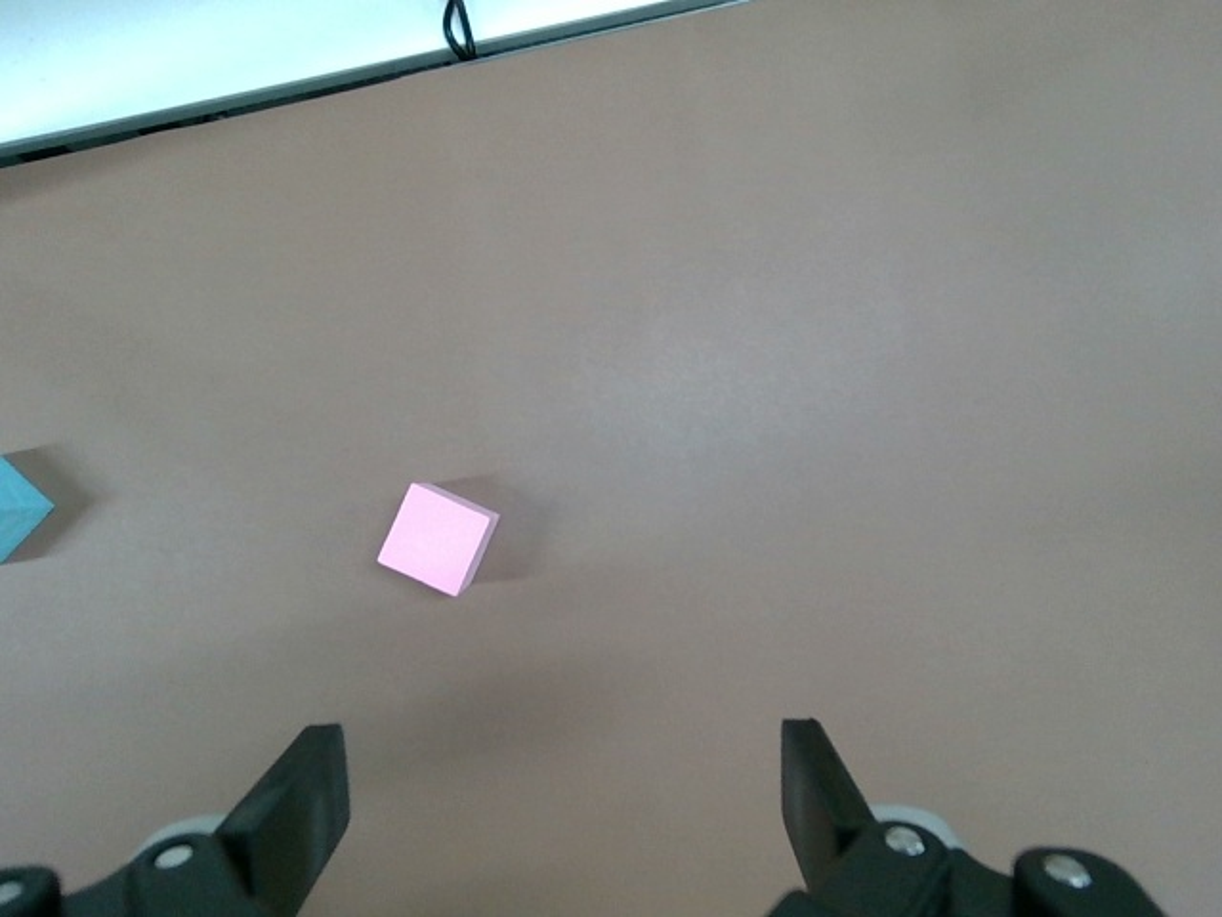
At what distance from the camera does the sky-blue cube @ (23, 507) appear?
Roughly 21.1 inches.
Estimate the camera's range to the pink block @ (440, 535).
That's 19.9 inches.
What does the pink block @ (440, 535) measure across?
Around 2.5 inches, I'd say.
